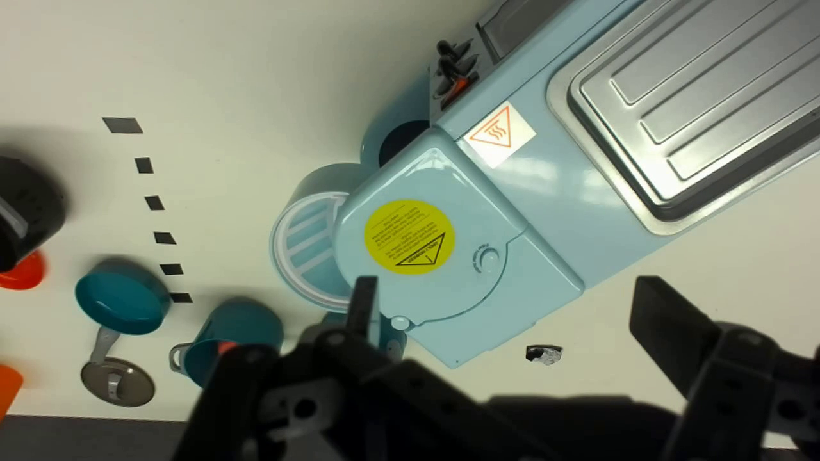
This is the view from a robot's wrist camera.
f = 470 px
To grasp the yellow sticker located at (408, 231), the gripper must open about 2.6 in.
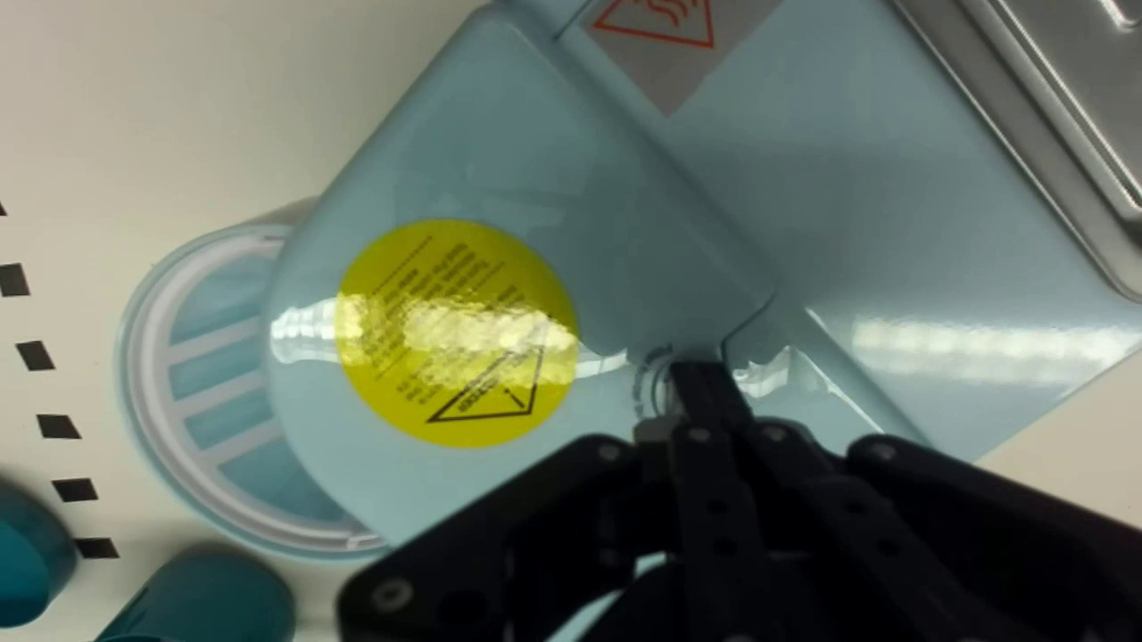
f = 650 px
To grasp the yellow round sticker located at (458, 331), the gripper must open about 2.5 in.
